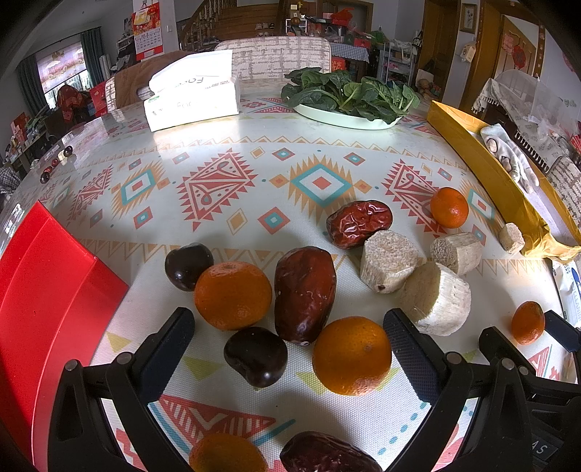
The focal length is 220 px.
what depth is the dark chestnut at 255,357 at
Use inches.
3.2 inches
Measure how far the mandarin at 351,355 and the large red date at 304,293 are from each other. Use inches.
1.3 inches
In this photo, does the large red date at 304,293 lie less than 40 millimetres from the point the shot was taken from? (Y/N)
N
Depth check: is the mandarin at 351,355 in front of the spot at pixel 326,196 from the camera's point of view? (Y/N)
Y
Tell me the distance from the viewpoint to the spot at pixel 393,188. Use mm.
180 millimetres
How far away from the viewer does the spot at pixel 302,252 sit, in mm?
104 millimetres
